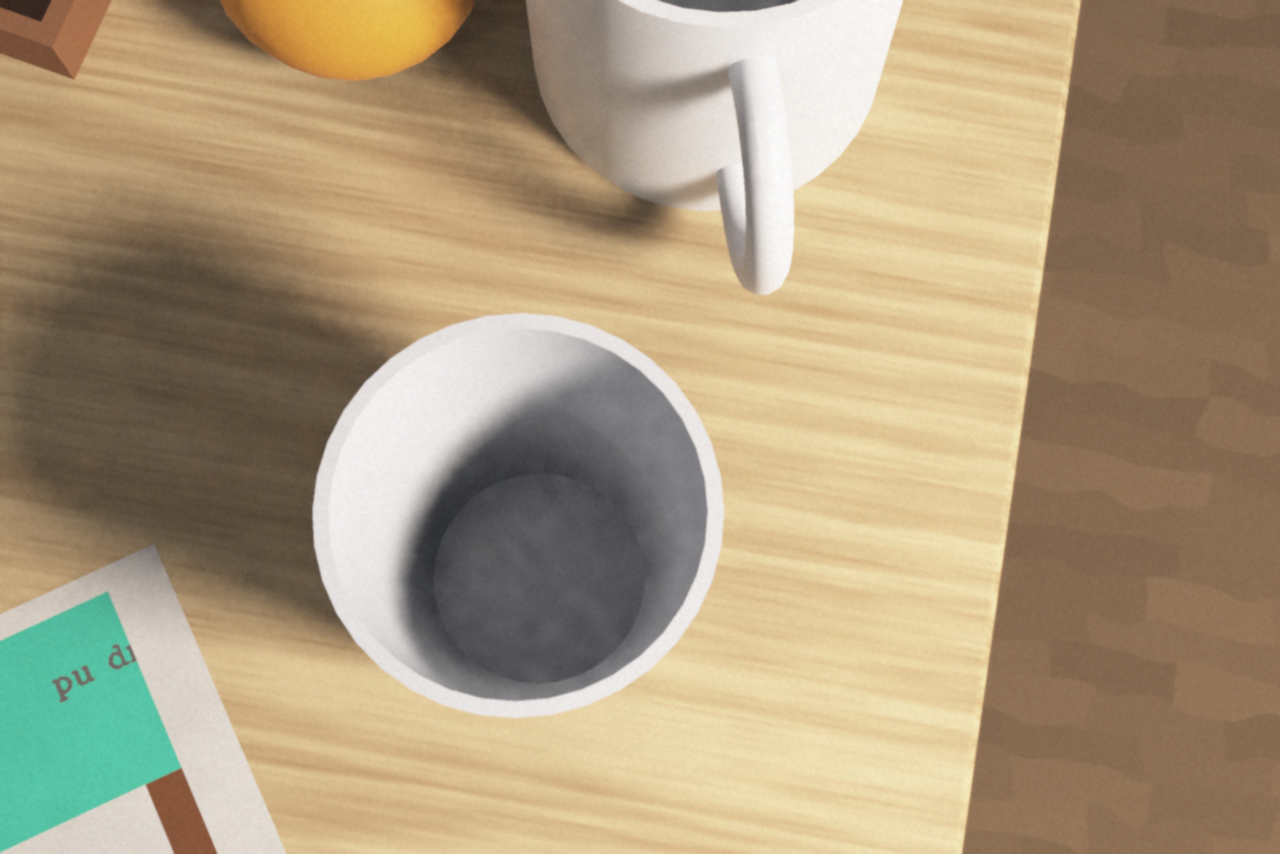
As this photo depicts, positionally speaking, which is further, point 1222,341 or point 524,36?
point 1222,341

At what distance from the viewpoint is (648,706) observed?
1.489 ft

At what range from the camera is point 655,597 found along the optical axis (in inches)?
16.96

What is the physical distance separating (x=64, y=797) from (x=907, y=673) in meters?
0.193

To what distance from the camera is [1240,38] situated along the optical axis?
4.301 feet

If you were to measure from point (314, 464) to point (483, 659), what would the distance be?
62 mm

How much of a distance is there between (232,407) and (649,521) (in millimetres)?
106

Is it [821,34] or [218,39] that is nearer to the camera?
[821,34]

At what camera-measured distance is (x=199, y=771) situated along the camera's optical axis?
0.450 meters

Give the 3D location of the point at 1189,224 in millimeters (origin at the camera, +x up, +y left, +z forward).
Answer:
(130, -354, 1282)

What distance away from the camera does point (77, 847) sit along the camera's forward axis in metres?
0.446

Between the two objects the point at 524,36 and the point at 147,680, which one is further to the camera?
the point at 524,36

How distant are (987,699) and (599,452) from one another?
0.821 meters

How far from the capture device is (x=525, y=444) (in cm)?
44.4

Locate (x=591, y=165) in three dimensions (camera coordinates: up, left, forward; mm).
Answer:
(63, 12, 481)

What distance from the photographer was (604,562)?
457mm

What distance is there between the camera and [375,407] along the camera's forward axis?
386mm

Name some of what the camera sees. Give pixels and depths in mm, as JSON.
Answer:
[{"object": "cup", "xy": [518, 515], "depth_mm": 460}]
